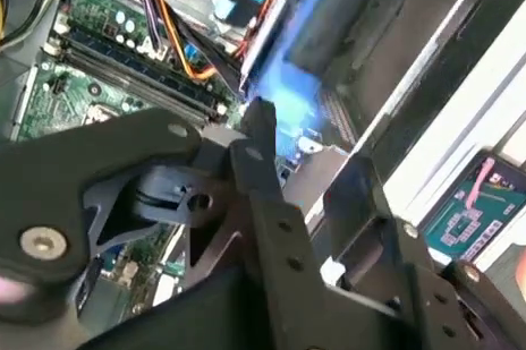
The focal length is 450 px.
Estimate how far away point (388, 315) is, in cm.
9.0
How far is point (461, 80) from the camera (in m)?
0.238
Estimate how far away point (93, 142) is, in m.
0.089
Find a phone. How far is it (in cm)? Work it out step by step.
Location: (492, 190)
Opposite edges: (441, 252), (513, 166)
Apparent span = sqrt((513 - 441)**2 + (252 - 166)**2) = 112 px
Actual span ~ 11.8 cm
Depth = focal length * actual span / apparent span = 450 * 11.8 / 112 = 47.4 cm
